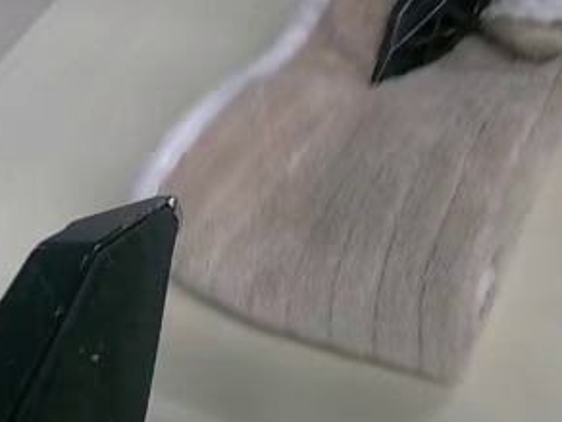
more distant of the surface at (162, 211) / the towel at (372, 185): The towel at (372, 185).
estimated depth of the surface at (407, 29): 26 cm.
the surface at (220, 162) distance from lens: 25 cm.
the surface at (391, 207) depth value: 24 cm.
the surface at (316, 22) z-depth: 28 cm.
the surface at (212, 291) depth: 24 cm.
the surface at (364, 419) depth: 21 cm.
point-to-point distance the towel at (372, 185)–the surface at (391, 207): 1 cm.
